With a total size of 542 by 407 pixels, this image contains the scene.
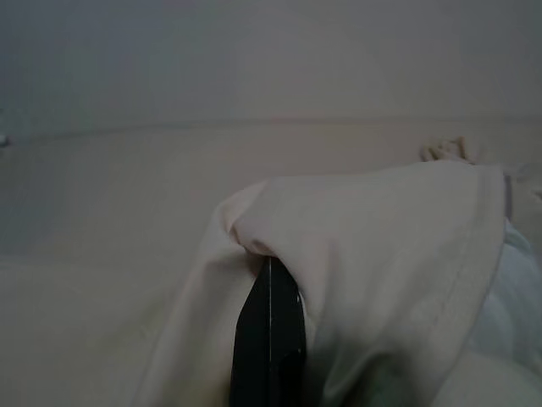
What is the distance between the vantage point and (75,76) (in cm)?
84.8

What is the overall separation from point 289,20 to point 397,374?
82.5cm

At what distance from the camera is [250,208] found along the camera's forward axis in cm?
11.8

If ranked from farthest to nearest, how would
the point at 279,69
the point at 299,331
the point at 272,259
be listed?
the point at 279,69, the point at 272,259, the point at 299,331

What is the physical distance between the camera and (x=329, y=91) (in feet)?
2.79

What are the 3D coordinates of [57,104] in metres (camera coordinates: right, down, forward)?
(-0.569, -0.248, 0.903)

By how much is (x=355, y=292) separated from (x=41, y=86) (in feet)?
3.42

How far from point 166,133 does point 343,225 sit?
0.84m

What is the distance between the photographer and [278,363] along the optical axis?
0.07 m

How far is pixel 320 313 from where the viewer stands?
0.08 metres

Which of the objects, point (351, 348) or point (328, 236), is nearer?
point (351, 348)

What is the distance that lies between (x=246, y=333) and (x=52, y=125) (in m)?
1.08

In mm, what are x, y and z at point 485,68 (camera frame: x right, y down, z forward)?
(500, -304, 798)

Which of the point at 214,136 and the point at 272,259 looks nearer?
the point at 272,259

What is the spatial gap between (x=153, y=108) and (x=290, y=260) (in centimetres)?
90.9

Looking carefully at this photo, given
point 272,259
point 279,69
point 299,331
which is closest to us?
point 299,331

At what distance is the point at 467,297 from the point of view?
0.08 meters

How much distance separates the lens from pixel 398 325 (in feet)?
0.25

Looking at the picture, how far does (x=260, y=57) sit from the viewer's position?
0.81 metres

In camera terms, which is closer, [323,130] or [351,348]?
[351,348]

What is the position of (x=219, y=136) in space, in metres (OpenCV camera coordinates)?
(-0.128, -0.151, 0.844)

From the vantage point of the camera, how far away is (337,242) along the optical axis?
0.09 m
